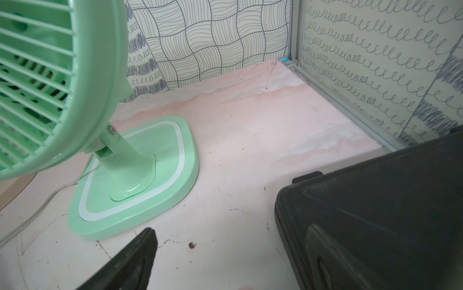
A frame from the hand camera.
Question: The black case near column 388, row 213: how far in front of the fingers, along the direction the hand points, in inches? Digits only.
Answer: 0.7

Question: Which direction and how far sideways to align the fingertips with the black case near column 388, row 213, in inches? Digits only. Count left as positive.
Answer: -4.3

